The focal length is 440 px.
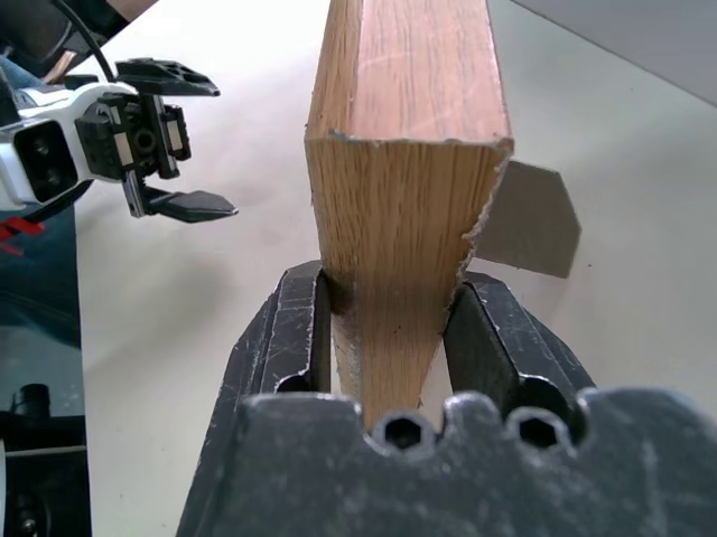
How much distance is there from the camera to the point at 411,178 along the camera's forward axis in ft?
0.218

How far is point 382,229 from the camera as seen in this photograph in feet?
0.237

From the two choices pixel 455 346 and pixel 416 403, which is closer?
pixel 455 346

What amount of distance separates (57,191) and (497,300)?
0.253m

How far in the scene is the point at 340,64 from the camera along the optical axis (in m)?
0.073

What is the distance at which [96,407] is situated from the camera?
10.78 inches

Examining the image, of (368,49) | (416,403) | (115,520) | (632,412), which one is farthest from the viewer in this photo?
(115,520)

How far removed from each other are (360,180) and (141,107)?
0.241m

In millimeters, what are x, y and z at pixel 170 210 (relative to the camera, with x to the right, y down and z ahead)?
(-112, -35, 270)

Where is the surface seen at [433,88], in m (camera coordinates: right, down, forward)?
(0.012, -0.028, 0.068)

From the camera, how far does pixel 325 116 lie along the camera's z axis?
6.7 cm

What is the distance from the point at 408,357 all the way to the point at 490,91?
0.066 meters

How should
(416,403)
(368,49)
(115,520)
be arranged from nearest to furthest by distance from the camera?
(368,49) < (416,403) < (115,520)

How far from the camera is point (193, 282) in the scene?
295 mm

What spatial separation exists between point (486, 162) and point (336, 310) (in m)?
0.047

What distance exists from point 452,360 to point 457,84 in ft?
0.182

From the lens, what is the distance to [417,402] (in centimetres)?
13.8

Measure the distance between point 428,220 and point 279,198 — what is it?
0.797ft

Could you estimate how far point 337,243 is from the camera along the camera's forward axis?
7.6cm

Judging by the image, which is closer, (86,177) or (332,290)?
(332,290)

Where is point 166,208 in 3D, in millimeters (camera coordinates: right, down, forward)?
(-115, -36, 270)

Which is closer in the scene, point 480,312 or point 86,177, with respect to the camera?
point 480,312

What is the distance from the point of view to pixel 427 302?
0.284 ft
